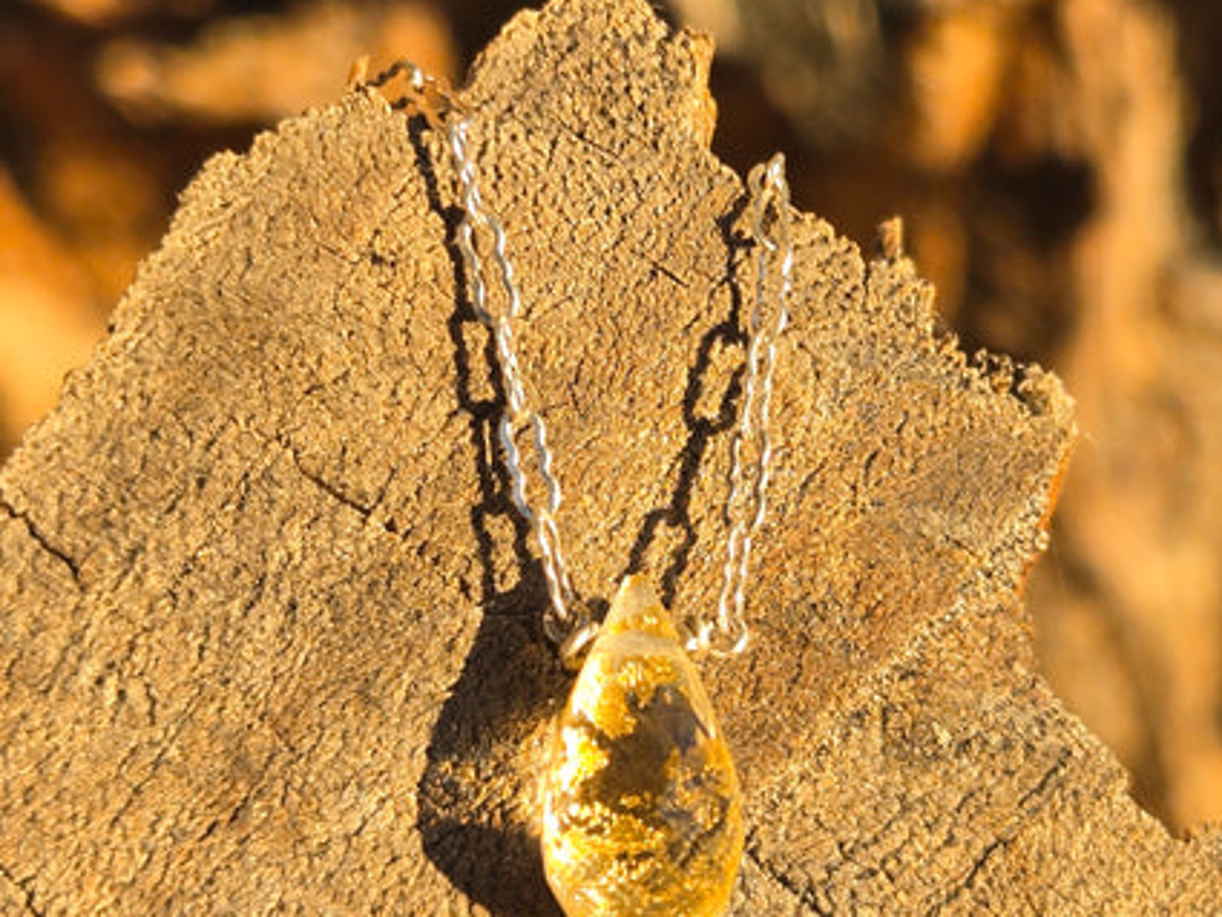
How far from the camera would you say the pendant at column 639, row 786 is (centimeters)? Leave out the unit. 10.0
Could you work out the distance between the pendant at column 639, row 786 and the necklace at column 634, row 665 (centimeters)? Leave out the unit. 0.6
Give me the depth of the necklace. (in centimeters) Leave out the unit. 10.1
